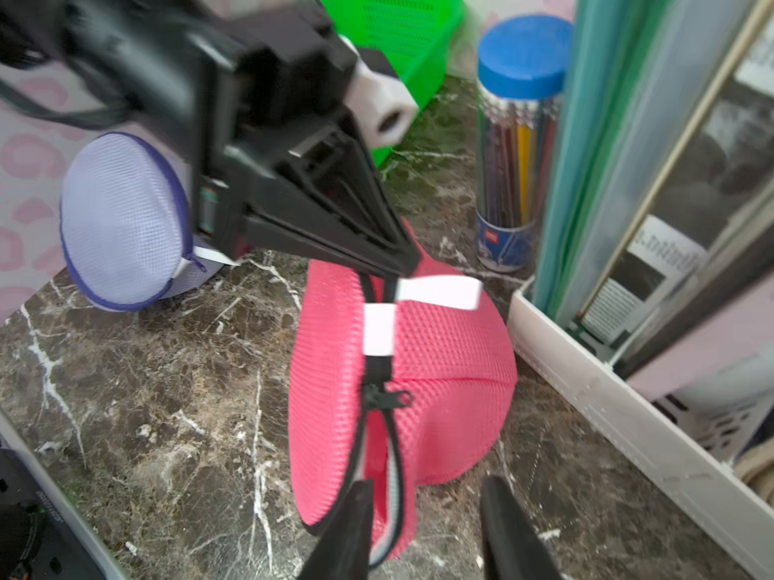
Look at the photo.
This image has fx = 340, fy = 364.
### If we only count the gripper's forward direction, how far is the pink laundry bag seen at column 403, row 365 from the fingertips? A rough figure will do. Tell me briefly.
0.07 m.

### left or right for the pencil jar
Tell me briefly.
That's right.

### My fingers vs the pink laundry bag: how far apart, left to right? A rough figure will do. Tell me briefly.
Roughly 0.01 m to the left.

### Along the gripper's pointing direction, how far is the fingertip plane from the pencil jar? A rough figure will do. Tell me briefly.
Close to 0.20 m.

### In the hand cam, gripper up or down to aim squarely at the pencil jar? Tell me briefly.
Nudge it up.

